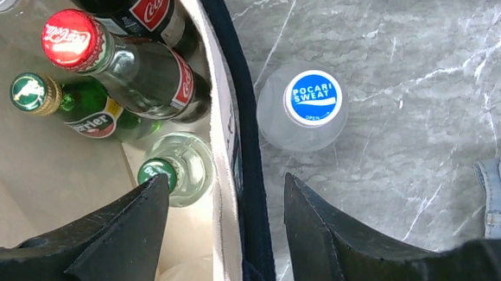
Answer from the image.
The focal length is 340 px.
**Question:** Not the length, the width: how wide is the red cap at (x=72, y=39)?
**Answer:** 2.8 cm

